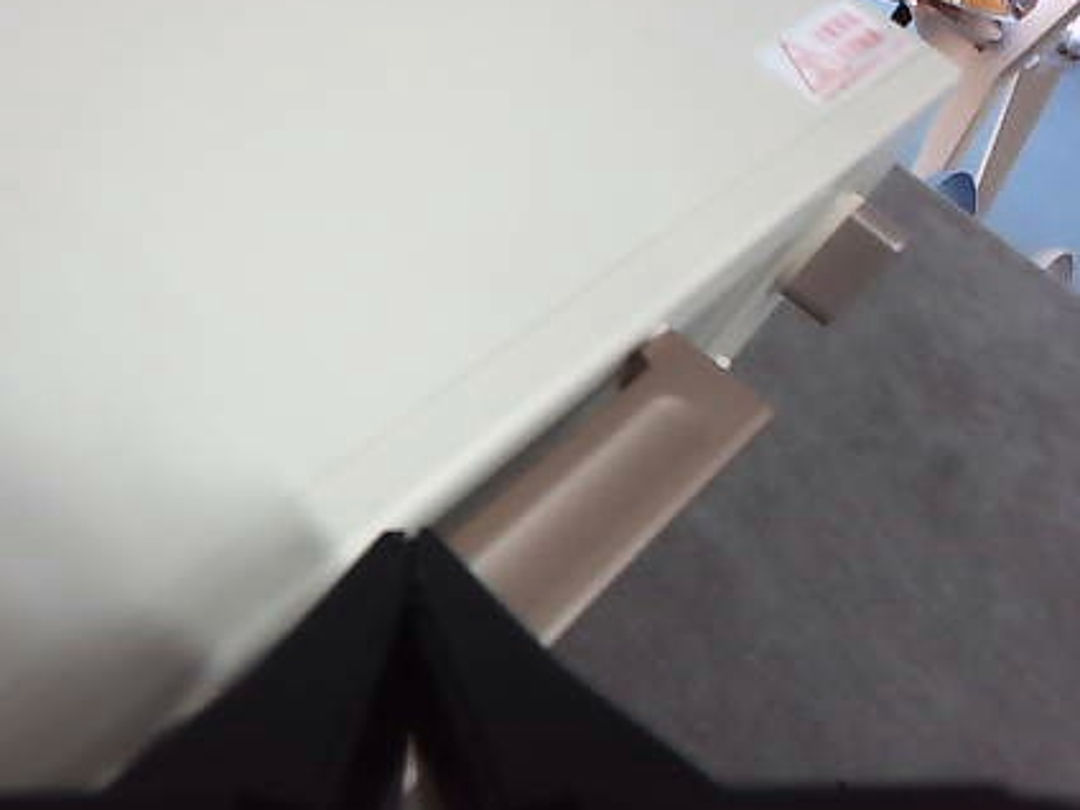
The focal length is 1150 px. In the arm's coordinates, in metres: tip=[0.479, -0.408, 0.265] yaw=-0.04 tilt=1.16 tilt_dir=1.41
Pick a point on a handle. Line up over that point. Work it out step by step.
Handle: at (566, 525)
Going straight down, the gripper lands at: (346, 748)
Error right in the picture ≈ 0.037 m
Error up in the picture ≈ 0.046 m
Picture right, in the arm's axes = (cos(yaw), sin(yaw)) = (cos(-0.04), sin(-0.04)) = (0.999, -0.040)
Picture up, in the arm's axes = (-sin(yaw), cos(yaw)) = (0.040, 0.999)
Move = error right * picture right + error up * picture up = 0.037 * (0.999, -0.040) + 0.046 * (0.040, 0.999) = (0.039, 0.044) m
New position = tip + move = (0.479, -0.408) + (0.039, 0.044) = (0.518, -0.364) m
Distance to move = sqrt(0.039^2 + 0.044^2) = 0.059 m
Lined up to begin with (within 0.02 m)? 0.059 >= 0.02, so no
